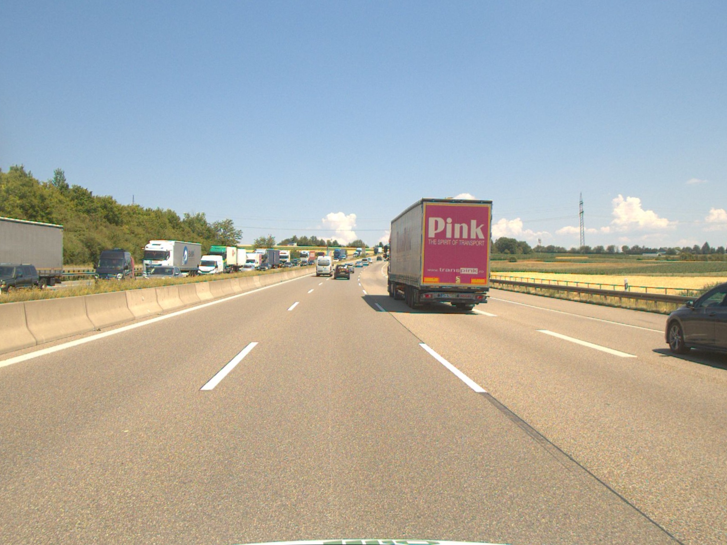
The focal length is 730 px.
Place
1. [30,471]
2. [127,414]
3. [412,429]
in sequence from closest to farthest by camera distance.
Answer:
[30,471]
[412,429]
[127,414]

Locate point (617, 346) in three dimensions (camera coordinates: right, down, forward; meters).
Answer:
(5.40, 1.50, 15.78)

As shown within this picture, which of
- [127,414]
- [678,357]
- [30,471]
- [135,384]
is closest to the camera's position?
[30,471]

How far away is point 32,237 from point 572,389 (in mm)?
40033

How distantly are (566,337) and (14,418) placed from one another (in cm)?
1343

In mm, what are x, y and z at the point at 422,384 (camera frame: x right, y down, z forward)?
(800, 1461, 10036)

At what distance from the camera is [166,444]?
6387mm

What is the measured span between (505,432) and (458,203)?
1909 centimetres

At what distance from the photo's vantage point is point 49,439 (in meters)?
6.61

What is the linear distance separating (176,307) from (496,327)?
478 inches

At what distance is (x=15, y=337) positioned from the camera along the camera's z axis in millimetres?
13309

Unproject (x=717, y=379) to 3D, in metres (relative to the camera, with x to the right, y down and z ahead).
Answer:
(5.24, 1.52, 11.03)

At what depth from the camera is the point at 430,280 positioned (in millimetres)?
25730

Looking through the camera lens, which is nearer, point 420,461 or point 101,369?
point 420,461

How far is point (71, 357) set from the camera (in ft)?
41.0

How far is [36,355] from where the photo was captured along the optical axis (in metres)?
12.7

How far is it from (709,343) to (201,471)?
1108cm

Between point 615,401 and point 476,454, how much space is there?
354 centimetres

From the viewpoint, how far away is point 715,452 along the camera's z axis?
21.5 feet

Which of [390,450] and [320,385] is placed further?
[320,385]

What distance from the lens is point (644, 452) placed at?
6.50 metres

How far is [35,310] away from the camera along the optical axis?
14.5 m

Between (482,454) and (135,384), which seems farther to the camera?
(135,384)
